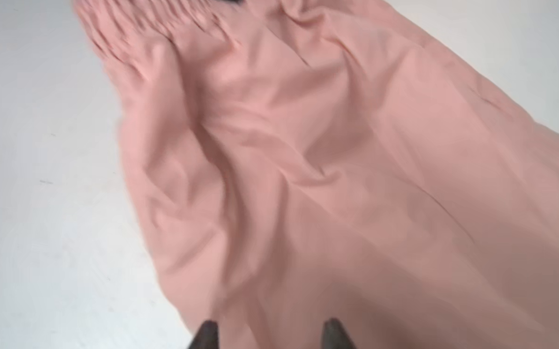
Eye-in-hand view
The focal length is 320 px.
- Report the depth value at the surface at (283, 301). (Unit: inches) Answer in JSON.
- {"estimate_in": 7.1}
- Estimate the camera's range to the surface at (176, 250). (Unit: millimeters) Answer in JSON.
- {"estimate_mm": 154}
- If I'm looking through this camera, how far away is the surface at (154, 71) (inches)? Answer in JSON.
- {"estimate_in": 5.9}
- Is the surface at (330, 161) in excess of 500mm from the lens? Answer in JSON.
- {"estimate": false}
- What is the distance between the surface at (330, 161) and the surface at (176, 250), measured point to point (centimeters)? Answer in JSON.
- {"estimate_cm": 10.3}
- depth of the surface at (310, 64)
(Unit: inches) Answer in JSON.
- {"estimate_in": 7.2}
